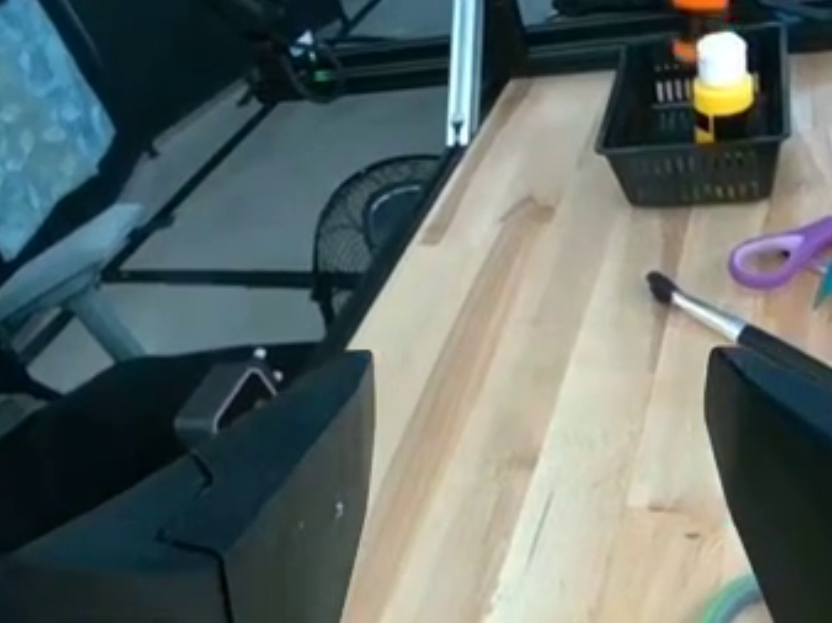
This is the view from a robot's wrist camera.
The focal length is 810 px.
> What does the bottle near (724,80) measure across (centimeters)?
Just about 3.5 centimeters.
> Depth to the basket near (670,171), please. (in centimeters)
I'd estimate 48.4 centimeters.
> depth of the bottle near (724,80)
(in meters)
Looks like 0.450 meters.
